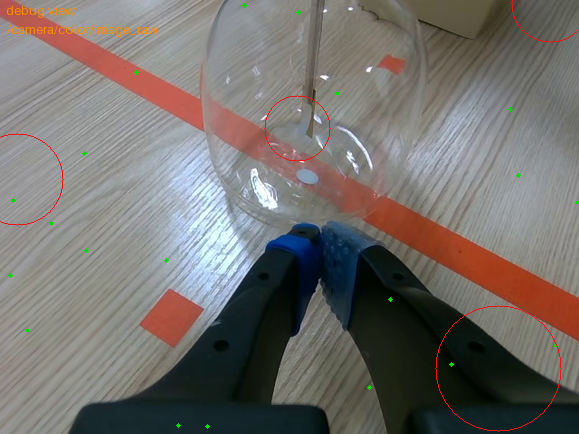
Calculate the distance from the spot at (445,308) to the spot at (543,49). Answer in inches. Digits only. 10.1
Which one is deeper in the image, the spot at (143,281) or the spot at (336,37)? spot at (336,37)
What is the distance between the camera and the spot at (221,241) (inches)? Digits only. 6.8
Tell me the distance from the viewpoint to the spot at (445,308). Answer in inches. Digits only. 3.6
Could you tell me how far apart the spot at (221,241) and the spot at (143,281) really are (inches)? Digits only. 1.6
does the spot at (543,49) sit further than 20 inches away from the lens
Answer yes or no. No
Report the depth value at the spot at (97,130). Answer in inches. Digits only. 8.4
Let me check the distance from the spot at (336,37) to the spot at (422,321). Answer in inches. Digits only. 9.1
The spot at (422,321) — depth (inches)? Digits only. 3.5
